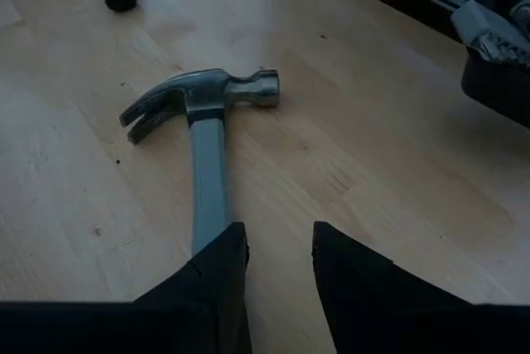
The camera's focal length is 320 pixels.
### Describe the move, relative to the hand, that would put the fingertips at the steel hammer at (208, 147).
34 millimeters left; 5 millimeters up; 92 millimeters forward

